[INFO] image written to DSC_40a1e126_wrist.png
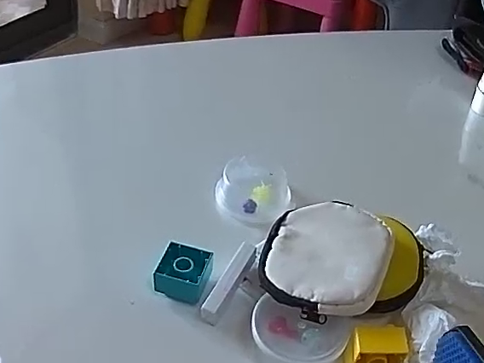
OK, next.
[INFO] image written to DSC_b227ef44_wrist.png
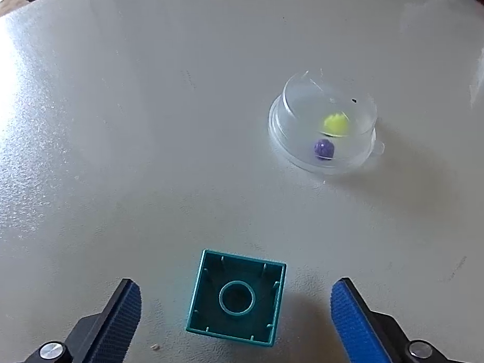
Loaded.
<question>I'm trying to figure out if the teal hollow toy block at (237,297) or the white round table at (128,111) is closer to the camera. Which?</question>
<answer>the teal hollow toy block</answer>
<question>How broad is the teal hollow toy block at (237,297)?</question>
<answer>3.2 centimetres</answer>
